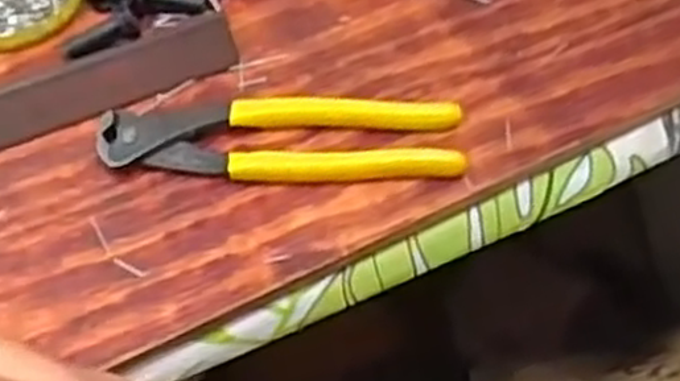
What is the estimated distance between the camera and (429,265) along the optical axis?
469 millimetres

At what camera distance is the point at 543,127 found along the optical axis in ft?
1.52

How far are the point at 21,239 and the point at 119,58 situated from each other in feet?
0.33

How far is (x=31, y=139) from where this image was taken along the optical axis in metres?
0.46

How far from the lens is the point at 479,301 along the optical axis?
1.17 meters

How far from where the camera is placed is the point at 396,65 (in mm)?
485

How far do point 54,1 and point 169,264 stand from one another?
16.2cm

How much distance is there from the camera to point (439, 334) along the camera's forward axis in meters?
1.18

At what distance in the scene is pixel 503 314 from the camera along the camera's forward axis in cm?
115.8

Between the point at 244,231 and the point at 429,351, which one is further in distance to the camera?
the point at 429,351

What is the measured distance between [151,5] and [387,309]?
757mm

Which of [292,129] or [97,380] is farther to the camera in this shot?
[292,129]

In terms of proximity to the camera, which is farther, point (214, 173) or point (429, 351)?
point (429, 351)

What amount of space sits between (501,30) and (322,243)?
0.15 meters

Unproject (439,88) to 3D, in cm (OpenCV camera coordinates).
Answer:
(4.7, -4.8, 47.3)

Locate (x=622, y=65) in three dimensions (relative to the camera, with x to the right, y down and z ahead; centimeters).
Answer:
(13.6, -6.0, 48.4)

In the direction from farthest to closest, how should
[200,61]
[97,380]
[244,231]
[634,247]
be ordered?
[634,247] → [200,61] → [244,231] → [97,380]

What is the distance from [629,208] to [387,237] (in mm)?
766

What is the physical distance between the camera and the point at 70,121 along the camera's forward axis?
1.503 feet

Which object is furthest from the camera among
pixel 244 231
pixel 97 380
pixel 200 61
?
pixel 200 61

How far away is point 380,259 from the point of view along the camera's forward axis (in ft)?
1.49

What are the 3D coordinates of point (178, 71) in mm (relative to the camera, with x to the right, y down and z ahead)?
(-79, -58, 475)

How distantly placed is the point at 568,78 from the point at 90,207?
0.774 ft
